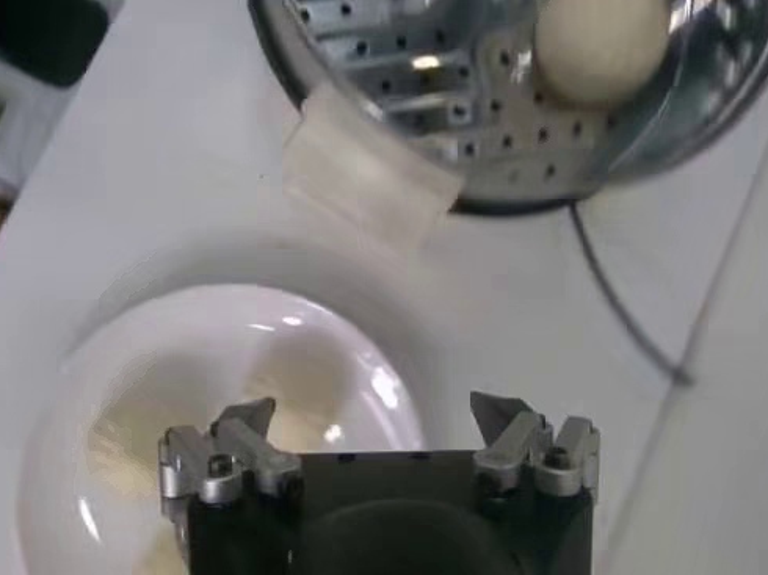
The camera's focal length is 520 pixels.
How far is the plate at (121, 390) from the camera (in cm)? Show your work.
True size ≈ 29.3 cm
Opposite edges: (20, 514), (363, 332)
Size in pixels = √((363 - 20)² + (514 - 332)²) = 388 px
Distance = focal length × true size / size in pixels = 520 × 29.3 / 388 = 39.3 cm
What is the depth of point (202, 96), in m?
0.430
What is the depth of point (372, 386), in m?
0.434
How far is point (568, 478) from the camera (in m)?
0.151
